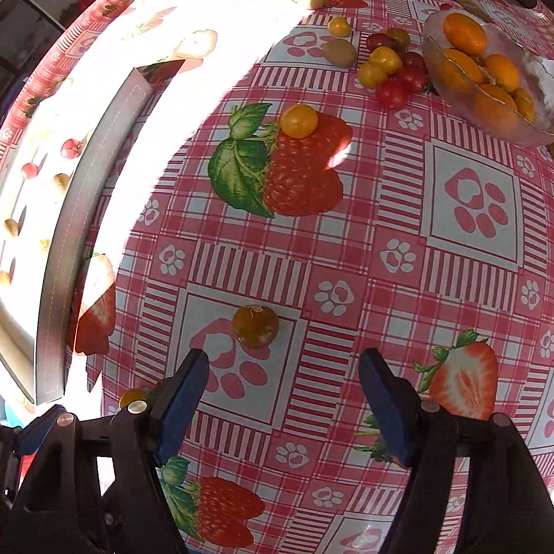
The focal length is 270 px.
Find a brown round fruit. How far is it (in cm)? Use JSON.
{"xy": [256, 324], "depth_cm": 12.3}
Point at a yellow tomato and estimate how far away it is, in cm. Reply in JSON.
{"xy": [300, 119], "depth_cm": 13.1}
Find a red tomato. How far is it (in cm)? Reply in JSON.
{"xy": [392, 95], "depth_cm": 12.5}
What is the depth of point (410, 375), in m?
0.126
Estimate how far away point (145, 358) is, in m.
0.152
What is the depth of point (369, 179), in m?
0.137
